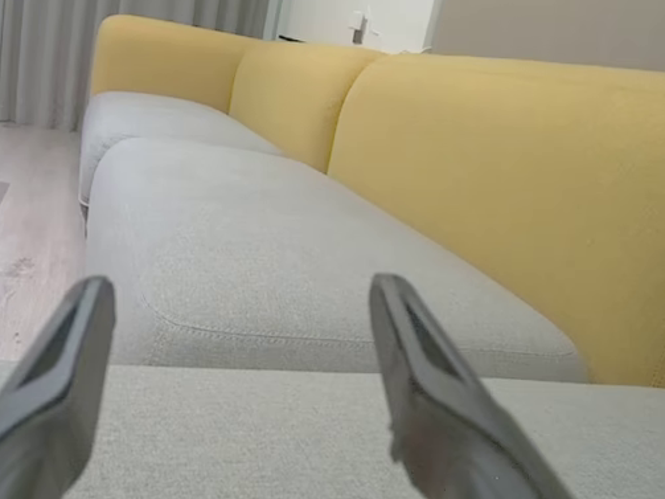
Measure the surface at (398, 130) to the surface at (479, 335), straight line.
753 millimetres
Please estimate how far the surface at (587, 350) lies from the surface at (187, 147).
922 millimetres
What's the distance to the surface at (587, 350) from the camera position?
875 millimetres
What distance separates the surface at (442, 471) from the camera?
82 millimetres
